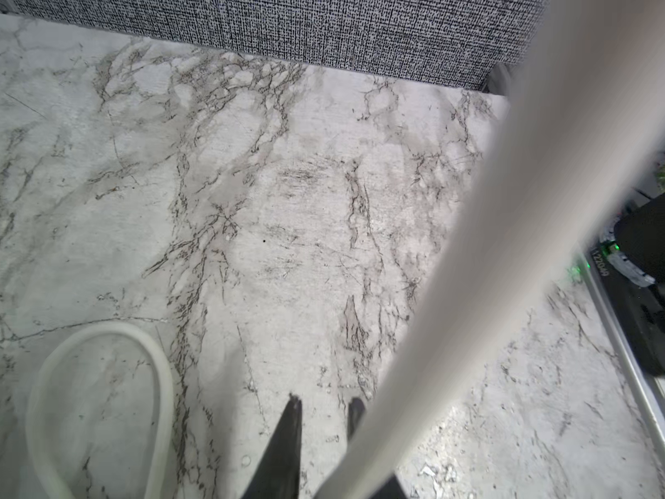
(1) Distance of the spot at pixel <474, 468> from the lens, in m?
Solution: 0.172m
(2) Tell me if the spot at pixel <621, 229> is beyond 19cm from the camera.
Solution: yep
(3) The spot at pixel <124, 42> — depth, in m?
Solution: 0.320m
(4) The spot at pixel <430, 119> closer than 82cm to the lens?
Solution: yep
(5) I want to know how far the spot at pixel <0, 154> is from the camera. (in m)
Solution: 0.222m
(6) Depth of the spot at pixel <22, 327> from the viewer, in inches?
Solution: 6.5in
